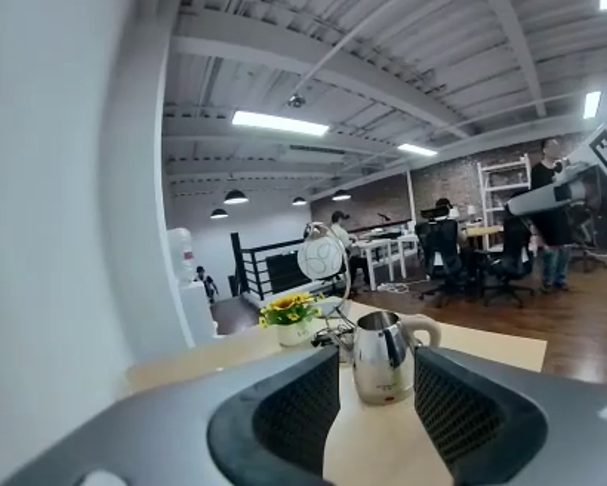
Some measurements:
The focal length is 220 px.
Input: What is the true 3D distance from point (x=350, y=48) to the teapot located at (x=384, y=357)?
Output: approximately 2.74 m
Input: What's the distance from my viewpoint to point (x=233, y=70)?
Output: approximately 2.18 m
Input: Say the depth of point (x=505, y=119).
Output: approximately 3.00 m
